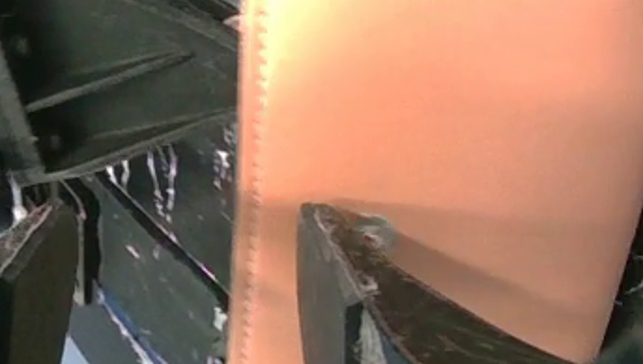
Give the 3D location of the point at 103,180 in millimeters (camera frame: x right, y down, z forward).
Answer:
(-110, -1, 398)

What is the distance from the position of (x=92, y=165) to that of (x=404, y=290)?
0.14 meters

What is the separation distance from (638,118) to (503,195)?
0.089 feet

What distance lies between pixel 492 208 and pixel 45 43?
116 millimetres

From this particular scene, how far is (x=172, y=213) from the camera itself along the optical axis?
33.9cm

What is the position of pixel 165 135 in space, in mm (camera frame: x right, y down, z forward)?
(-43, -13, 219)

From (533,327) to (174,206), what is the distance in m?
0.20

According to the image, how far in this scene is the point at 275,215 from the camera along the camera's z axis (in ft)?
0.50

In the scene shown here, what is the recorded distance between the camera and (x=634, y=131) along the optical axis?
15.3cm

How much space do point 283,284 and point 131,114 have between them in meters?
0.08

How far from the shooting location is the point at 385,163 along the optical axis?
0.15 meters

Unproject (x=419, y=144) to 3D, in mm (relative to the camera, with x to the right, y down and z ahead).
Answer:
(17, -7, 148)

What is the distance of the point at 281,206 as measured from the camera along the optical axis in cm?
15.1

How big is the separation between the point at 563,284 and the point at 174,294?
0.23m

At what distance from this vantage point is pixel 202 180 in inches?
12.32

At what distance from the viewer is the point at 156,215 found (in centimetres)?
35.2

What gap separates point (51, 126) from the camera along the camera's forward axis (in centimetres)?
20.8

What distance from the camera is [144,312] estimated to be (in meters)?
0.39
